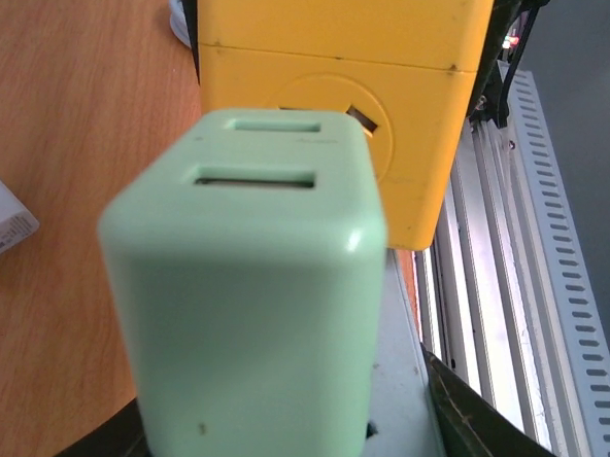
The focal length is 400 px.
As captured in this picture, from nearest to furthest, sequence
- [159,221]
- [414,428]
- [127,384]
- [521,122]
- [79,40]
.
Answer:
[159,221] → [414,428] → [127,384] → [79,40] → [521,122]

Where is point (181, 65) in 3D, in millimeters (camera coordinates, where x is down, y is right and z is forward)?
(-130, -98, 321)

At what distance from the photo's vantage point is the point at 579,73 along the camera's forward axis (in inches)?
17.77

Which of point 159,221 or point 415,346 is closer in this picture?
point 159,221

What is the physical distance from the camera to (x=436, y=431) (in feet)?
0.219

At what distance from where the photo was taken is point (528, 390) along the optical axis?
0.929 feet

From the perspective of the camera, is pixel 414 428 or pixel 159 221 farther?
pixel 414 428

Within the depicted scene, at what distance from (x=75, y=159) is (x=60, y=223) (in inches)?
1.87

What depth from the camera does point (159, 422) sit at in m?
0.052

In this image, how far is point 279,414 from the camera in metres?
0.050

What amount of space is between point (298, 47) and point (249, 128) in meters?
0.032

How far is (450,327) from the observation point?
0.294 meters

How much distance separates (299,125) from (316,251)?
29 millimetres

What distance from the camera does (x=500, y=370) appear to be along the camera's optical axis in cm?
28.5

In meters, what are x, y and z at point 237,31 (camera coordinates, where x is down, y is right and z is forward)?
(-0.041, -0.014, 0.084)

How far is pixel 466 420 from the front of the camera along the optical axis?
6.2 centimetres

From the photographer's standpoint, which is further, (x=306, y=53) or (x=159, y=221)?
(x=306, y=53)

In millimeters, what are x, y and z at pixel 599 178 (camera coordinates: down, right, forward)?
(-49, 288, 389)

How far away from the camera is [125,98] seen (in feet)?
0.973

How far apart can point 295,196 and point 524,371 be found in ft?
1.024

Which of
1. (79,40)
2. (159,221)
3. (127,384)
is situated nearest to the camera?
(159,221)

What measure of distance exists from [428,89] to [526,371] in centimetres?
27.9
